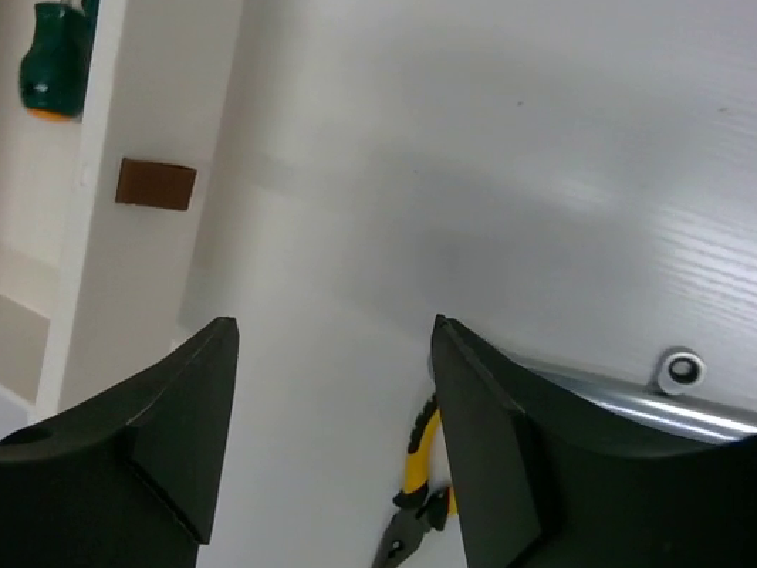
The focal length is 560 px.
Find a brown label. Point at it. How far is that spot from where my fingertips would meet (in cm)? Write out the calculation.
Where the fingertips would meet: at (333, 331), depth ≈ 14.9 cm
Brown label: at (156, 183), depth ≈ 25.7 cm
Forward = object depth - fingertip depth = 25.7 - 14.9 = 10.8 cm
Right of the fingertips ≈ -8.3 cm
Down from the fingertips ≈ -5.2 cm
Distance = √(forward² + right² + down²) = √(10.8² + (-8.3)² + (-5.2)²) = 14.6 cm
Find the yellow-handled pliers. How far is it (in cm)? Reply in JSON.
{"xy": [418, 506], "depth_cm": 32.3}
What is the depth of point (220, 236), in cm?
38.2
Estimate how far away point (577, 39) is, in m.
0.28
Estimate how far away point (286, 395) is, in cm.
36.9
